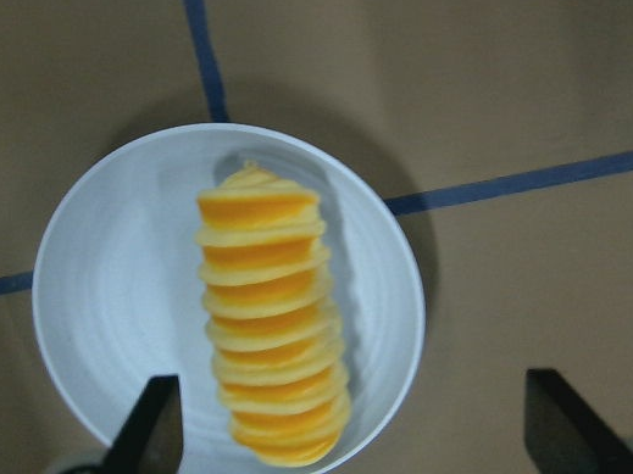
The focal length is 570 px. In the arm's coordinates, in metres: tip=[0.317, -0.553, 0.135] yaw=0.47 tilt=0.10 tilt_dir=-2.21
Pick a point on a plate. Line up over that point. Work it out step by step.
Plate: pixel (118, 314)
Where the gripper would land: (353, 251)
Gap right in the picture: about -0.130 m
Gap up in the picture: about -0.036 m
Picture right, in the arm's axes = (cos(yaw), sin(yaw)) = (cos(0.47), sin(0.47)) = (0.892, 0.453)
Picture up, in the arm's axes = (-sin(yaw), cos(yaw)) = (-0.453, 0.892)
Move = gap right * picture right + gap up * picture up = -0.130 * (0.892, 0.453) + (-0.036) * (-0.453, 0.892) = (-0.100, -0.091) m
Goal = tip + move = (0.317, -0.553) + (-0.100, -0.091) = (0.217, -0.644) m
Length of the move = sqrt((-0.100)^2 + (-0.091)^2) = 0.135 m
Already lined up (within 0.02 m)? 0.135 >= 0.02, so no
